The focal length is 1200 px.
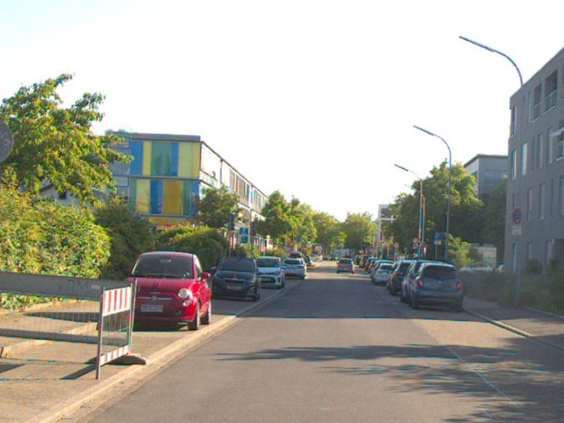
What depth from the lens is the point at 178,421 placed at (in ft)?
37.0

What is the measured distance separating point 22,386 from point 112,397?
3.51ft

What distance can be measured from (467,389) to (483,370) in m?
2.94

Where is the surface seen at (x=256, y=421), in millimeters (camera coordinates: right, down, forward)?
(-236, 1867, 11241)

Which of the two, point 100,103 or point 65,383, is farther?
point 100,103

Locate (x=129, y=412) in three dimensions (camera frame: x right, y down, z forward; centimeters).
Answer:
(-147, 187, 1175)

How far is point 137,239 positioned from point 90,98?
7907 mm

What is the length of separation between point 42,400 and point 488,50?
3217 cm

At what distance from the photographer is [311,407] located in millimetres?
12378

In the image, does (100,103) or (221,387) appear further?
(100,103)

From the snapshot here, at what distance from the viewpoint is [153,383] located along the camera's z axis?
14570 mm

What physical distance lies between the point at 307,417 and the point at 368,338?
37.8 ft

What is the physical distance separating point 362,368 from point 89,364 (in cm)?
379

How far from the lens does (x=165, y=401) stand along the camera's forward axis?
12776 millimetres

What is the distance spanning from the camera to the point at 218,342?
21192 mm

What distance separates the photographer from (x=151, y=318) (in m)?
23.7

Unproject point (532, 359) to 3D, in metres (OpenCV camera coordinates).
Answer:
(4.18, 2.35, 19.81)

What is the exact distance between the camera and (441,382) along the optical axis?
1512 cm

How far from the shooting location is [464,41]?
4224 cm

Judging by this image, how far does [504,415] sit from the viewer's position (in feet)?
39.3
